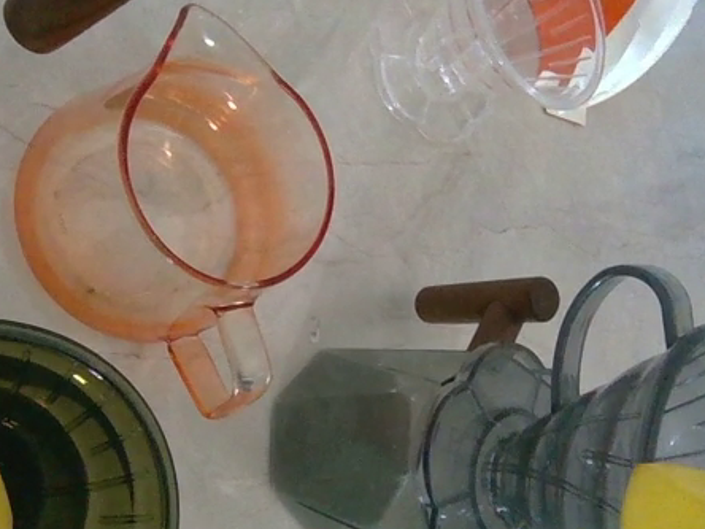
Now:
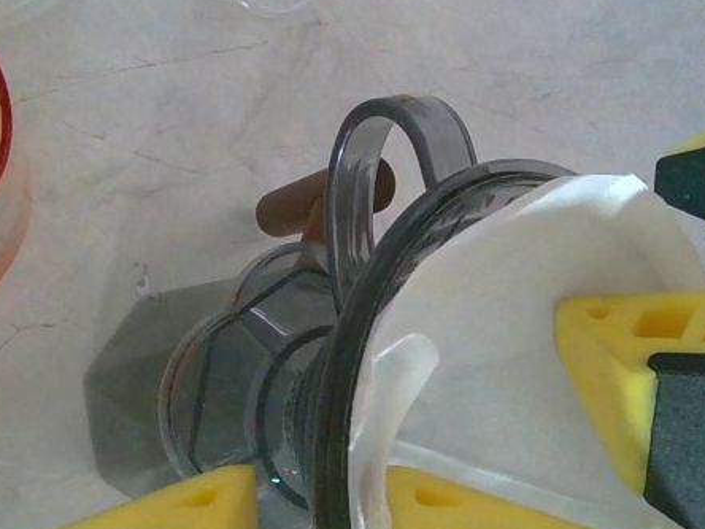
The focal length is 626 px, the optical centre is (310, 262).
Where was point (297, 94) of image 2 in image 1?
[444, 207]
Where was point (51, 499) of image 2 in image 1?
[223, 493]
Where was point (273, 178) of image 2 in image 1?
[419, 270]
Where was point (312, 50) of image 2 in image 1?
[459, 174]
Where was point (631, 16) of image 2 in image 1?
[697, 192]
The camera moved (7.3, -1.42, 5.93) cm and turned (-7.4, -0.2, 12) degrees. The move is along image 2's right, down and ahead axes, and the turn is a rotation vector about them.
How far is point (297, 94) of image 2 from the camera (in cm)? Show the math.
In image 1: (444, 207)
Lens distortion: small
Corrected for the turn = (444, 207) rotated by (7.4, 0.2, -12) degrees = (426, 97)
Parallax in x = 426 - 297 = 129 px
Pixels from centre = 426 - 310 = 116 px
Depth = (focal length * move right - pixels from centre * move ahead) / parallax = (626 * 7.3 - 116 * 5.93) / 129 = (4569.8 - 687.88) / 129 = 3881.92 / 129 = 30.1 cm
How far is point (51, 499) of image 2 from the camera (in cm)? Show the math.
In image 1: (223, 493)
Lens distortion: small
Corrected for the turn = (223, 493) rotated by (7.4, 0.2, -12) degrees = (268, 417)
Parallax in x = 268 - 51 = 217 px
Pixels from centre = 268 - 310 = -42 px
Depth = (focal length * move right - pixels from centre * move ahead) / parallax = (626 * 7.3 - (-42) * 5.93) / 217 = (4569.8 - (-249.06)) / 217 = 4818.86 / 217 = 22.2 cm
